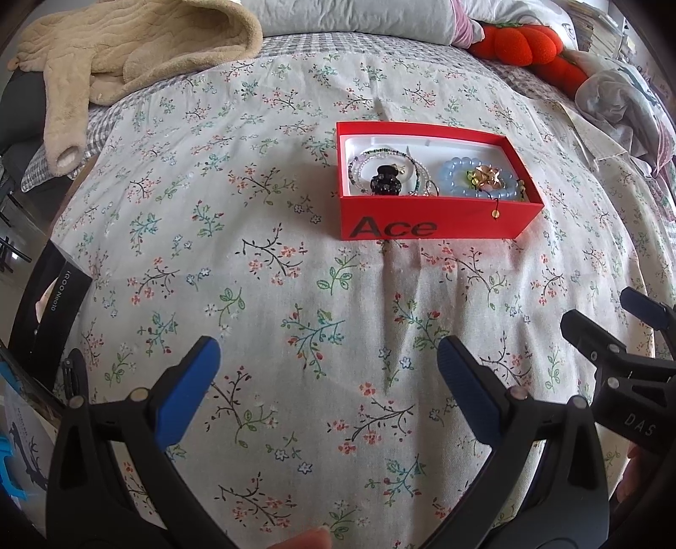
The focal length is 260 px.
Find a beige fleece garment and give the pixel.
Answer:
[126,50]

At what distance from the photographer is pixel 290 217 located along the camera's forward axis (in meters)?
0.224

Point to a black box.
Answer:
(46, 304)

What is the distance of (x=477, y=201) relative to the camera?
0.162 metres

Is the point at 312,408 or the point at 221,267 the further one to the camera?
the point at 221,267

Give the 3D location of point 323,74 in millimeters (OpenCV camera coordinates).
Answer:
(-5, -302, 328)

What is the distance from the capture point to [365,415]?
0.152 m

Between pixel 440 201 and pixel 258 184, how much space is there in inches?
6.87

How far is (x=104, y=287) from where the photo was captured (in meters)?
0.198

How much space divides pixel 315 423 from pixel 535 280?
226mm

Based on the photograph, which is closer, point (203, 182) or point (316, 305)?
point (316, 305)

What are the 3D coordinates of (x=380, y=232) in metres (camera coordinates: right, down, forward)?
(0.043, -0.027, 0.205)

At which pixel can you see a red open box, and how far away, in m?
(426, 219), 0.187 m

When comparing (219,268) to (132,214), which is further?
(132,214)

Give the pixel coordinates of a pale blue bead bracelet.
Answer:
(460, 188)

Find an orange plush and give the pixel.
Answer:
(519, 42)

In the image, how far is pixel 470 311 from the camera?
0.581ft

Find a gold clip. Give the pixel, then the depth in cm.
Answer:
(489, 177), 17.7 cm

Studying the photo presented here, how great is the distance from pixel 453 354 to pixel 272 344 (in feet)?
0.421

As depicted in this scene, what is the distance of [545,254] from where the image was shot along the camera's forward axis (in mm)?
194

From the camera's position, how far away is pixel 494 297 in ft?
0.593

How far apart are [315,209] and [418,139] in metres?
0.117

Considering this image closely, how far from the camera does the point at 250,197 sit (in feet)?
0.788
